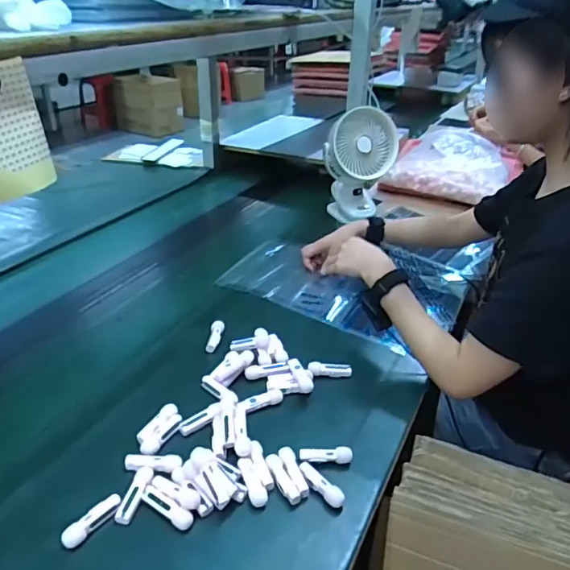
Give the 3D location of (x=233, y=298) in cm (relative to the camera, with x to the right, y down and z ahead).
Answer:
(-9.3, 2.4, 93.0)

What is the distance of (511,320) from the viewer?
27.58 inches

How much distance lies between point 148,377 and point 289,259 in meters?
0.417

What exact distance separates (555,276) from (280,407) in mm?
395

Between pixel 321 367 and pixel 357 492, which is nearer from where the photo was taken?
pixel 357 492

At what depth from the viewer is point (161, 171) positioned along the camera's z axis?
5.094ft

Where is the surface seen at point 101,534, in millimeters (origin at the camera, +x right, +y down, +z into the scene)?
(-192, 260, 531)

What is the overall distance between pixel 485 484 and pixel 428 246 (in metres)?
0.549

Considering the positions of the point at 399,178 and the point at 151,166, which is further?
the point at 151,166

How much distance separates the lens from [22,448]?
62.9 cm

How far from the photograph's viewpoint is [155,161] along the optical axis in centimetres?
157.6

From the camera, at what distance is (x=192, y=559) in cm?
52.0

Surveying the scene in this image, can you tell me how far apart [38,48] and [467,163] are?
3.676 feet

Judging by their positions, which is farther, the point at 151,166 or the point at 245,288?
the point at 151,166

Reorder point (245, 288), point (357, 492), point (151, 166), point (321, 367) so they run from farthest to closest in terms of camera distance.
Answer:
point (151, 166) → point (245, 288) → point (321, 367) → point (357, 492)

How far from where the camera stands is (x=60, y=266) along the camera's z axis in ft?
3.615

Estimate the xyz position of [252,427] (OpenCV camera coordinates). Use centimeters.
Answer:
(-4.2, 18.2, 64.9)

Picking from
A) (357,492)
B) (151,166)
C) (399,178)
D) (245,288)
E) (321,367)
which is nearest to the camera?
(357,492)

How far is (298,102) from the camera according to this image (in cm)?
248.3

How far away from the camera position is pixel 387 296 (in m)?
0.766

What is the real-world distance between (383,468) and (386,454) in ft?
0.080

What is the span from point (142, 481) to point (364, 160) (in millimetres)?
836

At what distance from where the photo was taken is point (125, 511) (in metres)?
0.549
